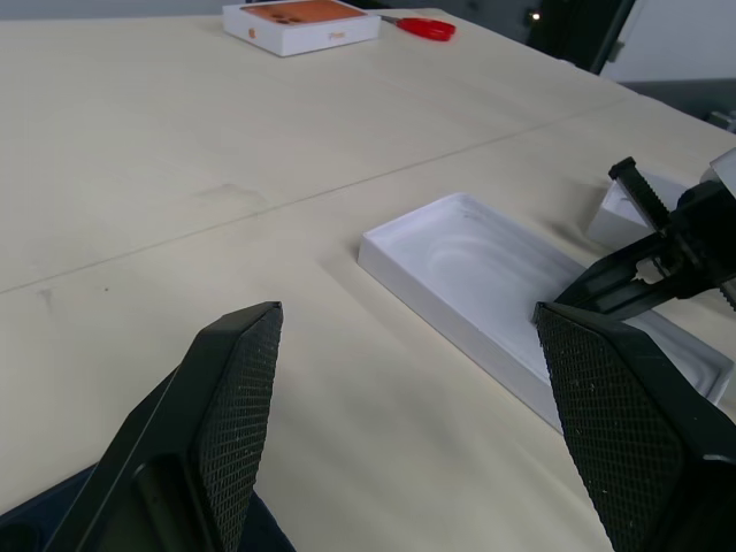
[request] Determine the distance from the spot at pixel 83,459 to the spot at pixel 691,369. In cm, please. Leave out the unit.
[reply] 28
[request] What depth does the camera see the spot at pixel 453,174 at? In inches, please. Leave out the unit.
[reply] 14
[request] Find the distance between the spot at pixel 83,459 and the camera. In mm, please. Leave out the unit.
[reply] 156
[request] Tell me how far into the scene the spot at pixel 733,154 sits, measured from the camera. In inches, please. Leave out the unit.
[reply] 8
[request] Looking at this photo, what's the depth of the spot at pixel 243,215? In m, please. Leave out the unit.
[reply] 0.27
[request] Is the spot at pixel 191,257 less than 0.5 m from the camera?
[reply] Yes.
